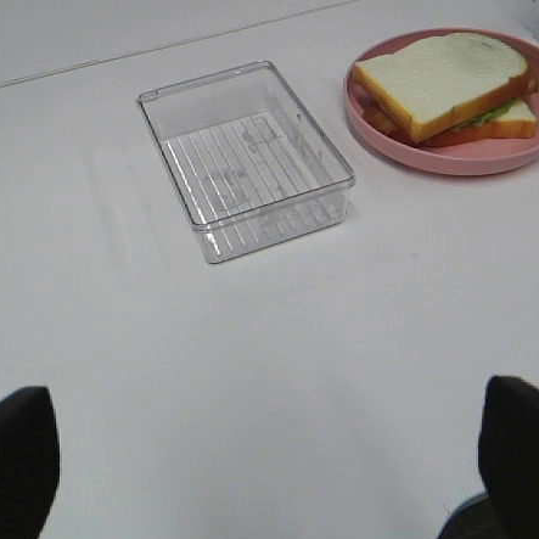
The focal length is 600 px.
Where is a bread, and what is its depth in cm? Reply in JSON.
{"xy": [439, 82], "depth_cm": 53.3}
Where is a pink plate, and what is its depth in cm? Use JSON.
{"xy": [495, 155], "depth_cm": 53.5}
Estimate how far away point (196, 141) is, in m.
0.581
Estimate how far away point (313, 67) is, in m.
0.654
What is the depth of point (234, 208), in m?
0.518
